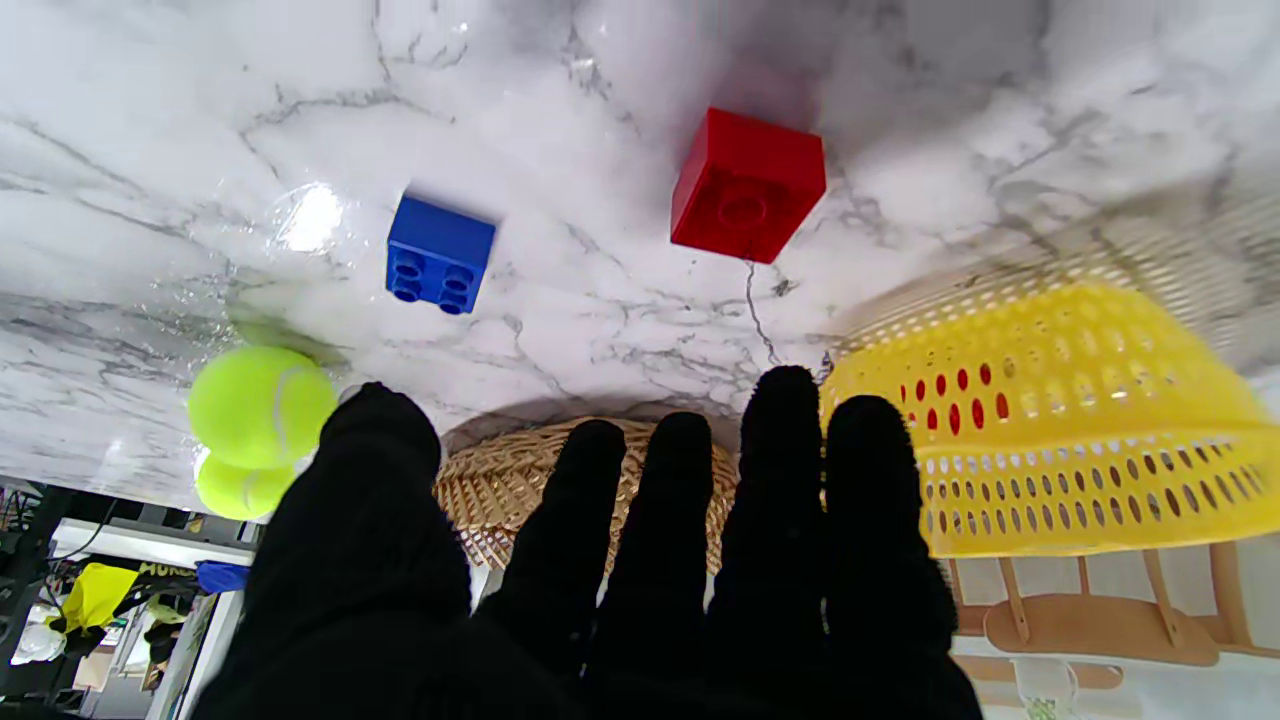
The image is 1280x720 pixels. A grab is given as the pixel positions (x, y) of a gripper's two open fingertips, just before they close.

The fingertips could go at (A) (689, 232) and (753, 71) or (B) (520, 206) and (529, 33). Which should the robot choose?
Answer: A

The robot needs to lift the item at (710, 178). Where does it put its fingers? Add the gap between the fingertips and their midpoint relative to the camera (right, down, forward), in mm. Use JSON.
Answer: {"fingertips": [[647, 147], [829, 194]], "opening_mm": 55, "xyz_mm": [32, -59, 153]}

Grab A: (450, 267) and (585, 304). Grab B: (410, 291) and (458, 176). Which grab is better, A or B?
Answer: B

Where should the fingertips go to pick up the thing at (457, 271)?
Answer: [[364, 223], [515, 270]]

